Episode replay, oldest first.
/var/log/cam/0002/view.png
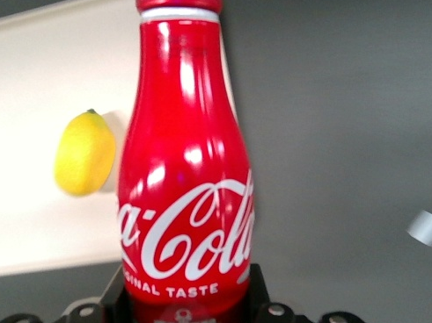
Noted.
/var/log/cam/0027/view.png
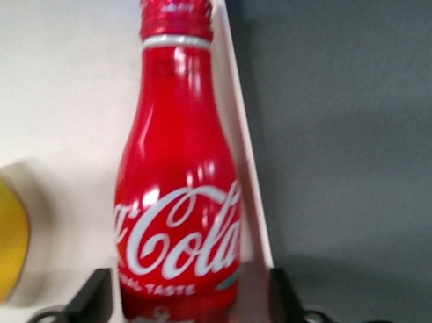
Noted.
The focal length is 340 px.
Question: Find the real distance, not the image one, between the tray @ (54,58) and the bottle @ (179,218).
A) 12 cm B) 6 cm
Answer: A)

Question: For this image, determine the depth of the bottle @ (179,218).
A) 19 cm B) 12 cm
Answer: B)

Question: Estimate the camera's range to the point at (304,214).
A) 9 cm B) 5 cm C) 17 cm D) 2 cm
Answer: C)

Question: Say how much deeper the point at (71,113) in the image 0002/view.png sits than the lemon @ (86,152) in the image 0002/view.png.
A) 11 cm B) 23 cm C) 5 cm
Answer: C)

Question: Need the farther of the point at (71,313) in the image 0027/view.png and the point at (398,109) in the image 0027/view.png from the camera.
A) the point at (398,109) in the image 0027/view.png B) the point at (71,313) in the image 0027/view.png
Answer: A)

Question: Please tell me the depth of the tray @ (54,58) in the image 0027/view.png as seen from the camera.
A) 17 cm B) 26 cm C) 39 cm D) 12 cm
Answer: A)

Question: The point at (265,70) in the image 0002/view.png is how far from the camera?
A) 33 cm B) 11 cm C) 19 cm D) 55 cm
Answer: A)

